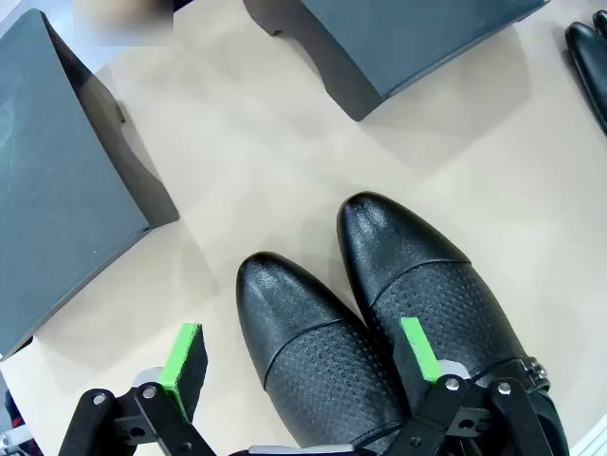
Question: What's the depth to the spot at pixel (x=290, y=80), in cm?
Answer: 27.7 centimetres

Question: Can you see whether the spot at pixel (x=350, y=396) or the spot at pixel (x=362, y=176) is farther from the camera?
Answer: the spot at pixel (x=362, y=176)

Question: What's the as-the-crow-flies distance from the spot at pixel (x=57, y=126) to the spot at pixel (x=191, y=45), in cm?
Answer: 16.1 centimetres

